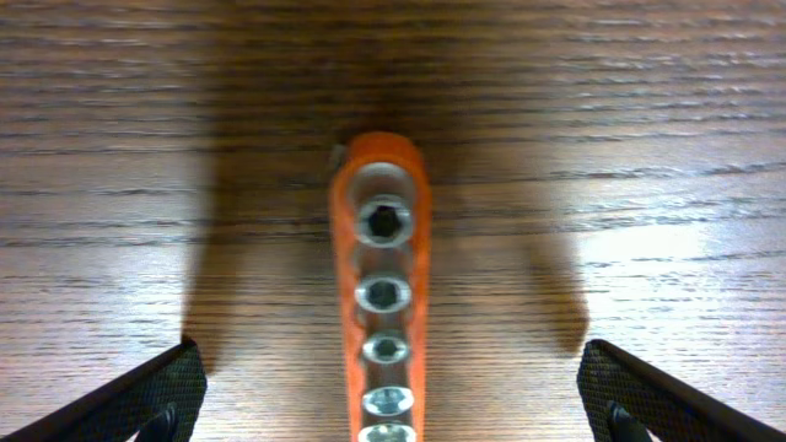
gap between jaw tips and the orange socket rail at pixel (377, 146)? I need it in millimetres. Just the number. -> 55
